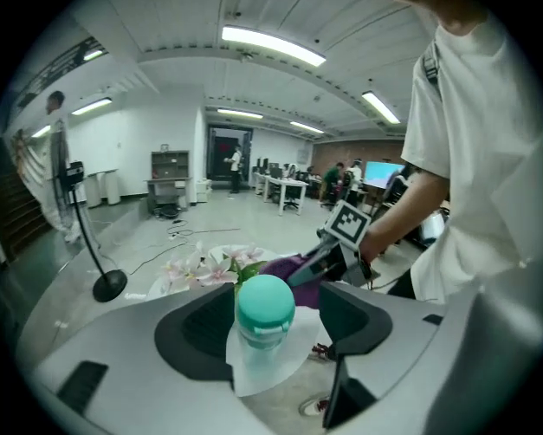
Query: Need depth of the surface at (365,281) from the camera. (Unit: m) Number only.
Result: 0.20
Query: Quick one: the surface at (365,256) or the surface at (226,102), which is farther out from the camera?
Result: surface at (226,102)
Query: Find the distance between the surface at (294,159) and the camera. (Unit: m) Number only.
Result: 5.72
